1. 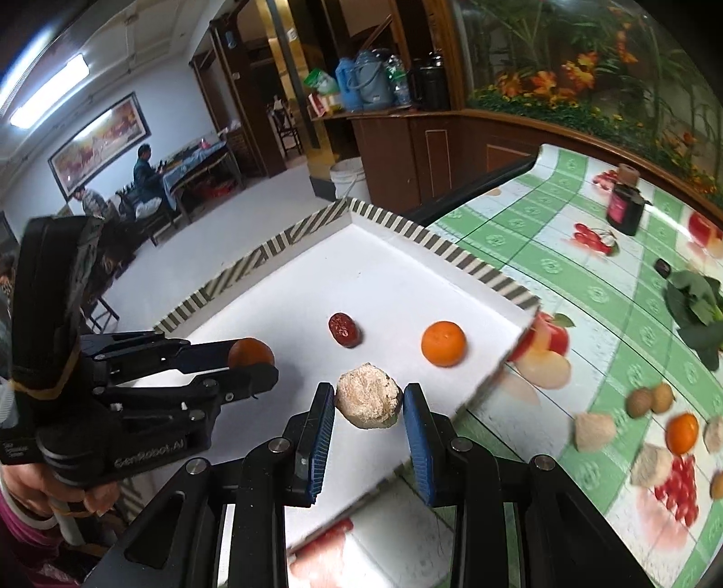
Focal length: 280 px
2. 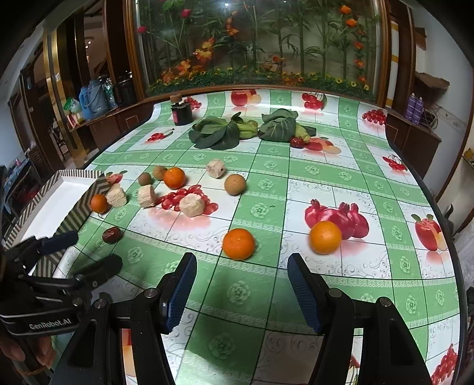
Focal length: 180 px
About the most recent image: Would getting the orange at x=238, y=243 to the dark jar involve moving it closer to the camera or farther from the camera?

Farther

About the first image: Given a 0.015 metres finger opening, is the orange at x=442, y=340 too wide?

Yes

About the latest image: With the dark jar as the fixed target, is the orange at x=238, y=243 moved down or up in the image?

Up

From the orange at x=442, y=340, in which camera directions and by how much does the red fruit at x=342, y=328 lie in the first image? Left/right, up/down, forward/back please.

0.067 metres left, then 0.007 metres up, then 0.027 metres forward

